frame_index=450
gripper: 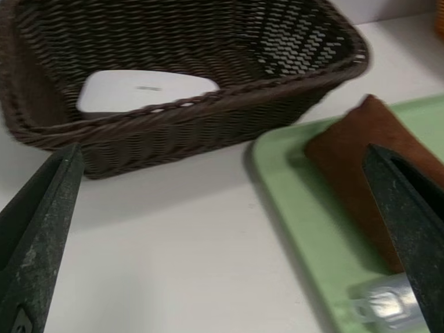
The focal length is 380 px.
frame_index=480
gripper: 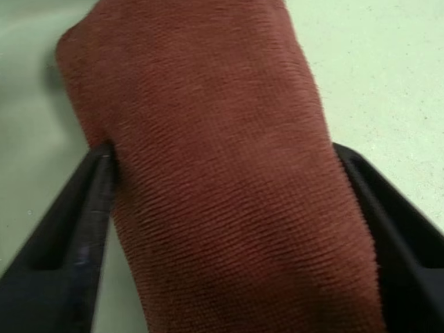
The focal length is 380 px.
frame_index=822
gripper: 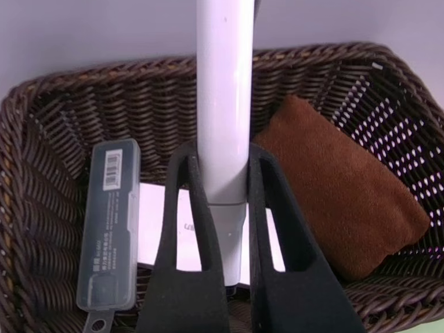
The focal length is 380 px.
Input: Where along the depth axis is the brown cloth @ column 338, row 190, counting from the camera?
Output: 0.265 m.
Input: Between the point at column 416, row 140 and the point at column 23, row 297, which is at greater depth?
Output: The point at column 416, row 140.
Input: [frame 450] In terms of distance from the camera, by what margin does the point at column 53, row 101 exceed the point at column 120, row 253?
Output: 0.053 m.
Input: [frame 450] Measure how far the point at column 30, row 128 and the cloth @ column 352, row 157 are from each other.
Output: 0.240 m.
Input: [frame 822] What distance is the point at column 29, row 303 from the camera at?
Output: 0.173 m.
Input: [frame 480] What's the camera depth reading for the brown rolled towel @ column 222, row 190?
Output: 0.095 m.
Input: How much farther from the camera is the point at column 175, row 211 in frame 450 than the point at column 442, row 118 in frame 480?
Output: 0.149 m.
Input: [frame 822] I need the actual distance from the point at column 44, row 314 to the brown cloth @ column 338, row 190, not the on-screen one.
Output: 0.199 m.
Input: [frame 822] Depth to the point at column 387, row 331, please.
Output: 0.199 m.
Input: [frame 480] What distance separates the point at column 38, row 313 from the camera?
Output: 0.062 m.
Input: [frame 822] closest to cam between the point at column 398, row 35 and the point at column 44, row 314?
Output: The point at column 44, row 314.
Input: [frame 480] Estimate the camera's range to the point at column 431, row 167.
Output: 0.166 m.
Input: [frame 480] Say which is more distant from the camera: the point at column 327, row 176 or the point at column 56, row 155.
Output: The point at column 56, row 155.
